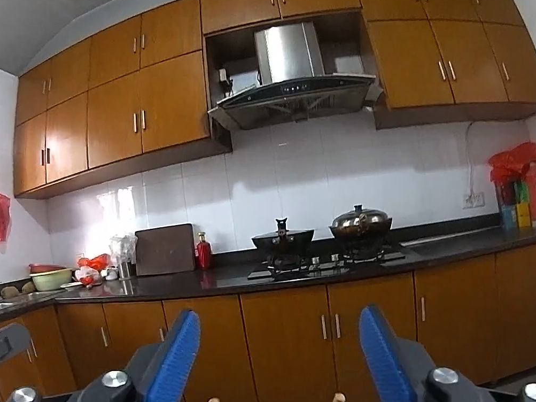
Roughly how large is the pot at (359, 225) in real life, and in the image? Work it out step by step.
Real size: about 29.0 cm
Edge pixels: (330, 228), (390, 217)
Size in pixels = sqrt((390 - 330)^2 + (228 - 217)^2) = 61 px
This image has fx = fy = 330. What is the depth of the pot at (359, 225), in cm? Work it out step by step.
Distance = focal length * real size / size in pixels = 330 * 29.0 / 61 = 156.9 cm
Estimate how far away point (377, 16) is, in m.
1.447
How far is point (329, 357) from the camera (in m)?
1.333
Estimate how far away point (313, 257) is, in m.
1.565
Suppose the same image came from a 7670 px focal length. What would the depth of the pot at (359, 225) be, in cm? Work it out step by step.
Distance = focal length * real size / size in pixels = 7670 * 29.0 / 61 = 3646.4 cm
